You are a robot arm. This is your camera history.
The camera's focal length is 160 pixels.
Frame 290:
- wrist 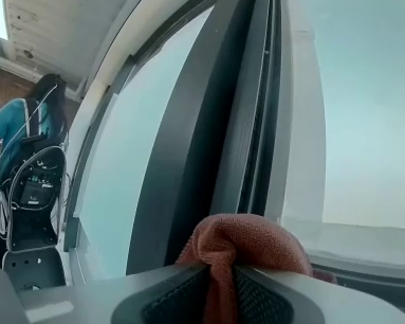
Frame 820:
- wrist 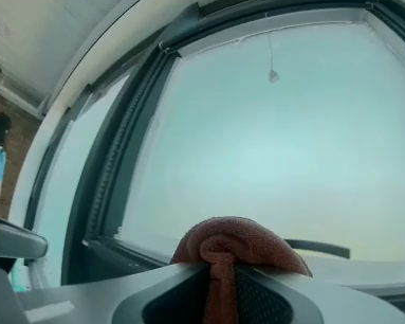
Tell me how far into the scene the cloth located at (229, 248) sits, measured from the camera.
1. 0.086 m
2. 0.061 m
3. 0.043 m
1

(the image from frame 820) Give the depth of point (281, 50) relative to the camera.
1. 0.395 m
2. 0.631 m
1

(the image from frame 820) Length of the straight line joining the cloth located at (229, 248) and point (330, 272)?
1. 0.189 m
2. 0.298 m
1

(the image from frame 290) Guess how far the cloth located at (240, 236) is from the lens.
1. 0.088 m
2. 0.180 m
1

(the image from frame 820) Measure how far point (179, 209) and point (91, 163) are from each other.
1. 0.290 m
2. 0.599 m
1

